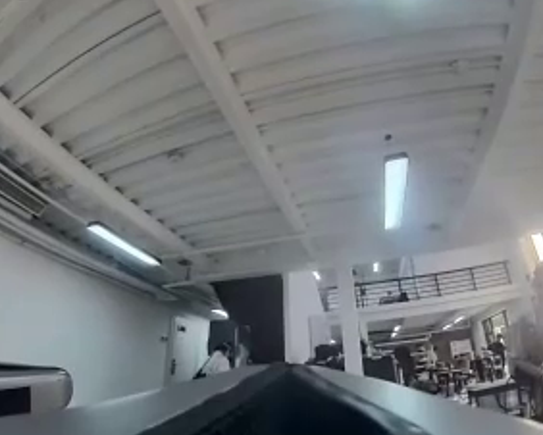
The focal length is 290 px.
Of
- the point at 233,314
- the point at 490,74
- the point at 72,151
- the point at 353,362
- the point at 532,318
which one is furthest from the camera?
the point at 233,314

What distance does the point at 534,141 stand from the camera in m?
2.089

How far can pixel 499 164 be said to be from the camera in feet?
7.902

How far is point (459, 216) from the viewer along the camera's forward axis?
9.696 feet

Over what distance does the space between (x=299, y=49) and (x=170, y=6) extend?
770 millimetres

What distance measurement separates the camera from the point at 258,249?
14.201 feet

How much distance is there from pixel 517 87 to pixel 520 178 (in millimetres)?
1676

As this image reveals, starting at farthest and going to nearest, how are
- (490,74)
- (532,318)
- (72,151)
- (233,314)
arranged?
(233,314)
(72,151)
(490,74)
(532,318)

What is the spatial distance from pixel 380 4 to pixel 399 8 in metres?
0.116

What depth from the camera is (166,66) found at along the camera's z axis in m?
1.707

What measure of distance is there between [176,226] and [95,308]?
6.493ft

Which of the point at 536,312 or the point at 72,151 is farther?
the point at 72,151

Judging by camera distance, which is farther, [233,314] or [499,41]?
[233,314]

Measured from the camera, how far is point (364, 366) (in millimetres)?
3445

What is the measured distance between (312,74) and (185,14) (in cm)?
85.3

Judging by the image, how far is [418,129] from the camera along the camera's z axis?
83.52 inches

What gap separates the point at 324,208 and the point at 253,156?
1263mm

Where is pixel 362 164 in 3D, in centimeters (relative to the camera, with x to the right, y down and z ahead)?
(82.2, -48.3, 251.9)

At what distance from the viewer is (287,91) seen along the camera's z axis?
1885mm

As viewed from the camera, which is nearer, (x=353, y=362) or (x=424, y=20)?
(x=424, y=20)

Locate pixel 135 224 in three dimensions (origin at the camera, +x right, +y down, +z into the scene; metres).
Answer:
(-1.530, 0.072, 3.143)

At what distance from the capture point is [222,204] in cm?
313.1

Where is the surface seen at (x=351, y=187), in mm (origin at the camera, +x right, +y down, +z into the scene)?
(801, -303, 2841)
